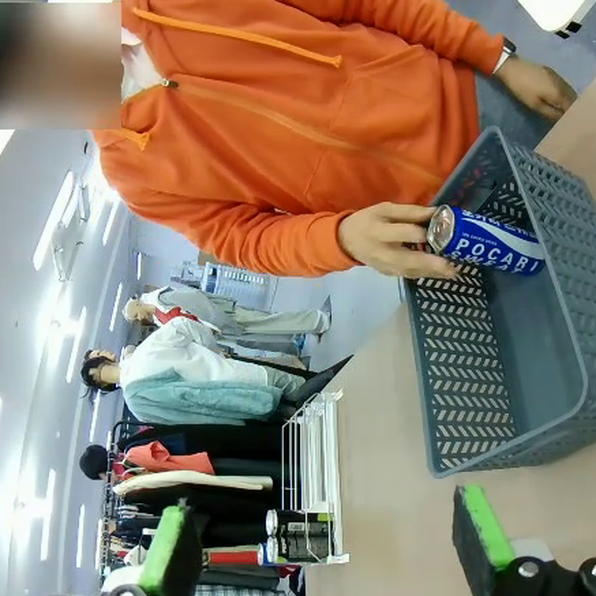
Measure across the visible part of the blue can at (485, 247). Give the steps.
Physical size ≈ 5.1 cm
Edge pixels: (481, 265), (492, 220)
Size in the image = √((492 − 481)² + (265 − 220)²) = 46 px
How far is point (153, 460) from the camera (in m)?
1.88
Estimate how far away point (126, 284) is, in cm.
540.5
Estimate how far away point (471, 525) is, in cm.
11.2
